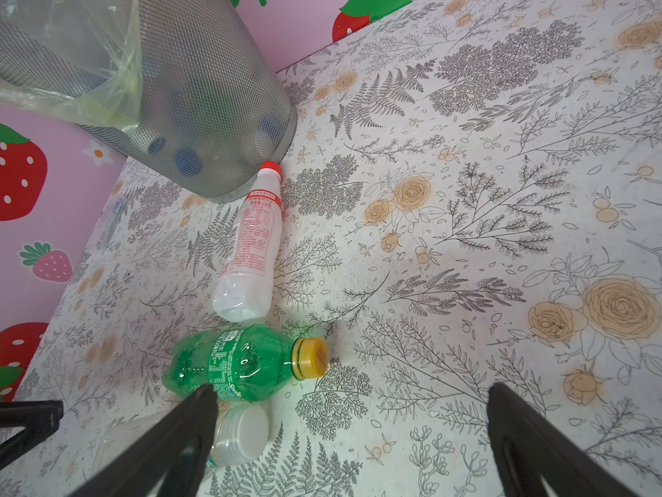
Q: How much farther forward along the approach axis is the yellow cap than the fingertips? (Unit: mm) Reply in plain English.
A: 104 millimetres in the pointing direction.
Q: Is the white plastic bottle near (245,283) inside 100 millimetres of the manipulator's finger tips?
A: No
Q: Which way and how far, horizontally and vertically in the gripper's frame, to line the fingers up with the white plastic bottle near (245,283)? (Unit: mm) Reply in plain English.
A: Move 100 millimetres to the left and 66 millimetres down.
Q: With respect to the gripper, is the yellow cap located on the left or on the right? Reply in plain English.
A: That's left.
